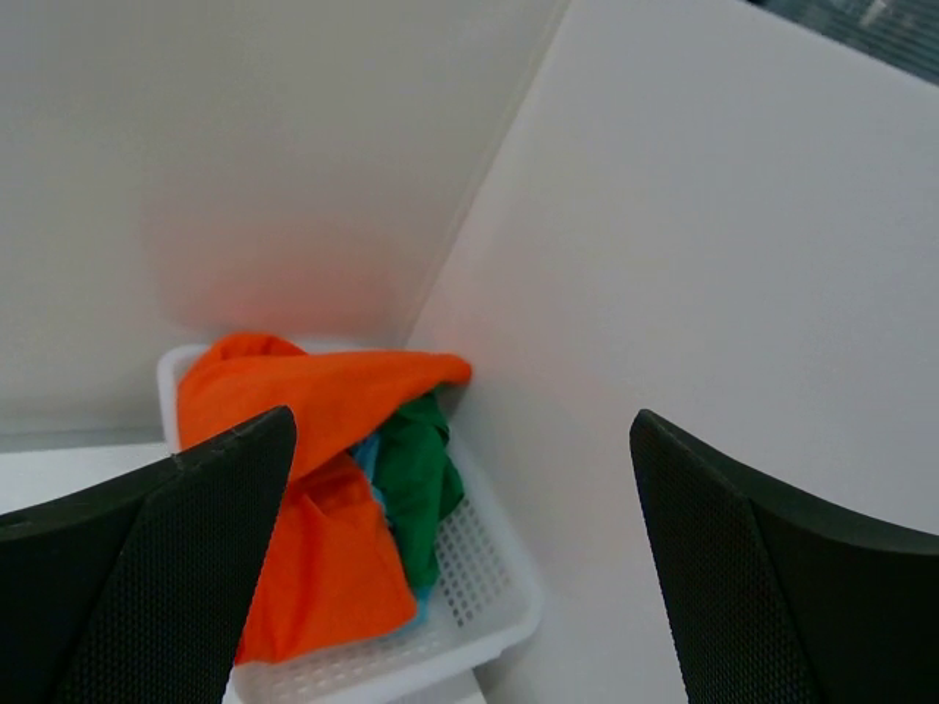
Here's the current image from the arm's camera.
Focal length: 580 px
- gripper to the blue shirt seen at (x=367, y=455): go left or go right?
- I'd say left.
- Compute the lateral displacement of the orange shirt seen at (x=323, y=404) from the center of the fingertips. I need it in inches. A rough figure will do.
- 5 in to the left to line up with the orange shirt seen at (x=323, y=404).
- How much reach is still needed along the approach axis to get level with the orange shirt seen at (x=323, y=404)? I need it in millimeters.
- Looks like 194 mm.
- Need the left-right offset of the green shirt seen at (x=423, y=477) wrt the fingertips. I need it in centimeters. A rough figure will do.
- 5 cm to the left.
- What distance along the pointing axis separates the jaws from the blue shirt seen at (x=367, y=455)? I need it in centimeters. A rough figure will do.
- 20 cm more.
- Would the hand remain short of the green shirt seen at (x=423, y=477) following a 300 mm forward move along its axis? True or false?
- false
